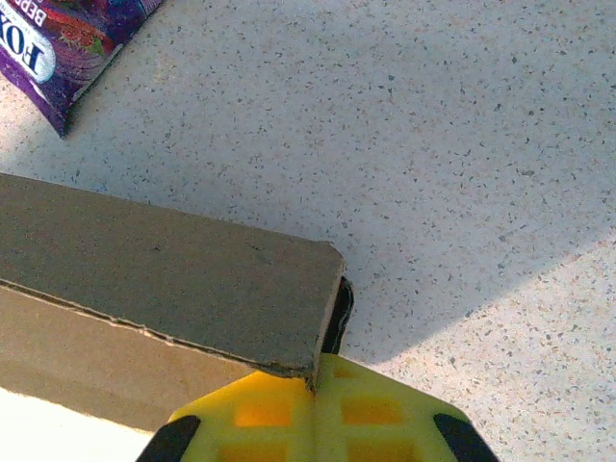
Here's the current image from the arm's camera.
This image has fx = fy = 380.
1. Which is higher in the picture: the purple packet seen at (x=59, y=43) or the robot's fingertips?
the purple packet seen at (x=59, y=43)
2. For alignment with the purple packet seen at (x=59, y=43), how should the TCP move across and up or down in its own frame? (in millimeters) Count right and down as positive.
[-188, -77]
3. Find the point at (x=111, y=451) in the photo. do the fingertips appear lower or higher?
higher
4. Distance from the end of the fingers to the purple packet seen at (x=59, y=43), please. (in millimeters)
316
